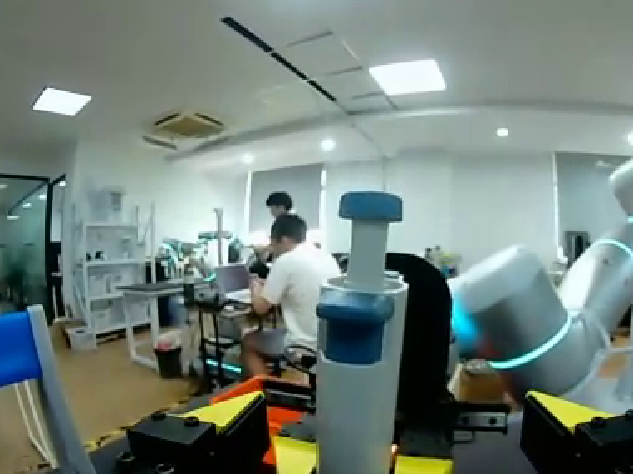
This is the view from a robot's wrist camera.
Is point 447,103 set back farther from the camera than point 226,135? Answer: no
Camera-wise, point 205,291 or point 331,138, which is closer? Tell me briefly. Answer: Of point 205,291 and point 331,138, the shallower in depth is point 205,291.
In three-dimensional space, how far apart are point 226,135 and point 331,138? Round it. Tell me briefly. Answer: The Euclidean distance from point 226,135 to point 331,138 measures 144 cm.
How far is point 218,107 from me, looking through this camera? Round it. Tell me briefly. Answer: Point 218,107 lies at roughly 365 cm from the camera.
